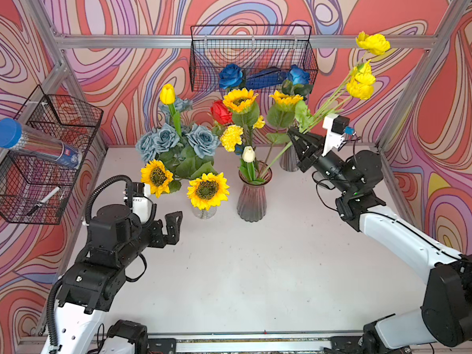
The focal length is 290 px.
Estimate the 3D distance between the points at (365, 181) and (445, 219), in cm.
51.7
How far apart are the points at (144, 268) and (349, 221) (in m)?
0.449
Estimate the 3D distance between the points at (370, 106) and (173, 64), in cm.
75.8
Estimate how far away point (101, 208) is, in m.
0.525
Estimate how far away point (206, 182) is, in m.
0.652
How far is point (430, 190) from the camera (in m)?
0.976
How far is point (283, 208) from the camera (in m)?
1.031
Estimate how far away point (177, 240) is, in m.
0.628
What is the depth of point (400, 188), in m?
1.143
